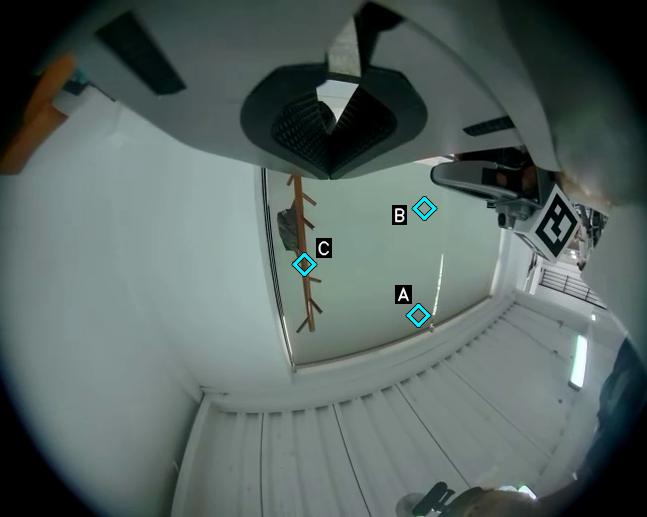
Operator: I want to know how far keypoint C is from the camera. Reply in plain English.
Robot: Measured from the camera, keypoint C is 0.67 m away.
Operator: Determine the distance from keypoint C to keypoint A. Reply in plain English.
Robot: The straight-line distance between keypoint C and keypoint A is 1.57 m.
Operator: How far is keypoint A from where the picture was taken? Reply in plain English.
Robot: The picture puts keypoint A at a depth of 1.52 m.
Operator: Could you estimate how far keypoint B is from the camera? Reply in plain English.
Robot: The z-distance from the camera to keypoint B is 1.29 m.
